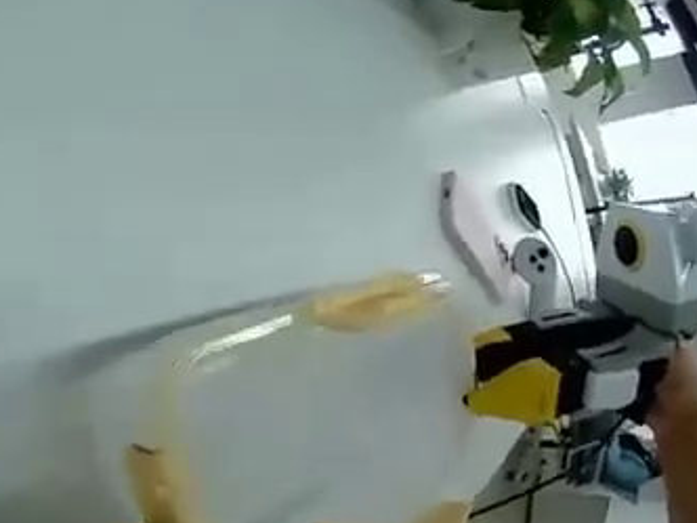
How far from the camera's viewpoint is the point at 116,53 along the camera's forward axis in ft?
0.58

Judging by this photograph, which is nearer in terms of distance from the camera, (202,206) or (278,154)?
(202,206)

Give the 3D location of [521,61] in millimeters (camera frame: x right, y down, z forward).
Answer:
(243, -264, 517)

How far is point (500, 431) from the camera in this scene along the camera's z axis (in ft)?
1.50

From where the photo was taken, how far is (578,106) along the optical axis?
11.687 ft

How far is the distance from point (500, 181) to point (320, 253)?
431mm

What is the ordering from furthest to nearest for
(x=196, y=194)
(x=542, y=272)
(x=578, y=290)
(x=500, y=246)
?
1. (x=578, y=290)
2. (x=542, y=272)
3. (x=500, y=246)
4. (x=196, y=194)

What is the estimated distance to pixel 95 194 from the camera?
0.512 feet

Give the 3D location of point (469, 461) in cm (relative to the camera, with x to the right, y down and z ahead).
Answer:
(12.4, 18.0, 38.3)

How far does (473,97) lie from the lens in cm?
60.3

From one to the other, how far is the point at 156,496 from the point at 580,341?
0.797 ft

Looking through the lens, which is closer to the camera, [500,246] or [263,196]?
[263,196]

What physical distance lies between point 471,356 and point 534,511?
3.63 m

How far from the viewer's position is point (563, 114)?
11.456ft

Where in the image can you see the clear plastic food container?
[303, 425]

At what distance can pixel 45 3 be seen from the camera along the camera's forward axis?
14.9 cm

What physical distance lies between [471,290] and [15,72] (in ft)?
1.32

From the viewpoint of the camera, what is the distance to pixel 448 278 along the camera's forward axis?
38.8cm
